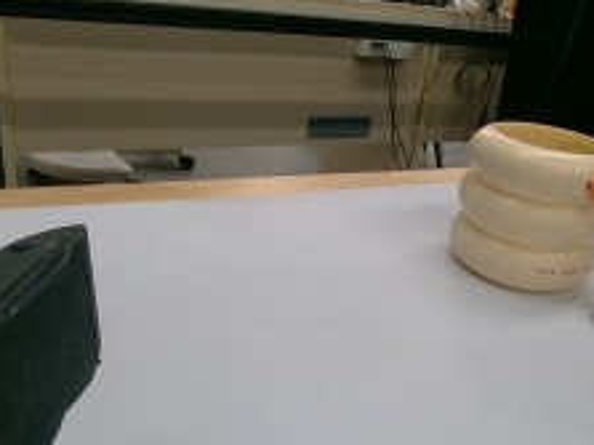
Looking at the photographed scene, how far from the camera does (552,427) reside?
0.905 feet

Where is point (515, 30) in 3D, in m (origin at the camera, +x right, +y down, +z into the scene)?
(0.572, -0.503, 1.488)

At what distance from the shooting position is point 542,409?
0.287 meters

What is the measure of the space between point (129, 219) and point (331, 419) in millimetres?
242

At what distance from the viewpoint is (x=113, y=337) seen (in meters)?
0.306

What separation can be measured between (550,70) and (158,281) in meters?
1.421

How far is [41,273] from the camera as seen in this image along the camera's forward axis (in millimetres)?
77

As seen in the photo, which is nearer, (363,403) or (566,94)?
(363,403)

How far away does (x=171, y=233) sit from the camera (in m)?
0.425

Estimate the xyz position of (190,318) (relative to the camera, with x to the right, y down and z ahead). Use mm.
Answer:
(-60, 54, 329)

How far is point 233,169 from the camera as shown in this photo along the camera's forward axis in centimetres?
231.9

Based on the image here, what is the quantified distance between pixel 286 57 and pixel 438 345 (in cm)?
133.4

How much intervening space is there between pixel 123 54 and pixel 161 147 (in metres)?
0.264

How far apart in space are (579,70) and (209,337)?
4.880 feet

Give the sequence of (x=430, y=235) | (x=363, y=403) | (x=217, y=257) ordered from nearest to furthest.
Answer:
(x=363, y=403) < (x=217, y=257) < (x=430, y=235)

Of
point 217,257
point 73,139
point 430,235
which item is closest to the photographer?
point 217,257

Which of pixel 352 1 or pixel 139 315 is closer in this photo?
pixel 139 315

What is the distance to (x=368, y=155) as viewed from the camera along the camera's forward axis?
1.810m

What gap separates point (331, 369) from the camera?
11.80 inches

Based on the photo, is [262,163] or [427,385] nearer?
[427,385]

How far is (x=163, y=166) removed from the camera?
89.75 inches

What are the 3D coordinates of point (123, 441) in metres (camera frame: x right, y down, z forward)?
(-0.072, 0.091, 0.242)

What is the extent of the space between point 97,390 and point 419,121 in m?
1.660
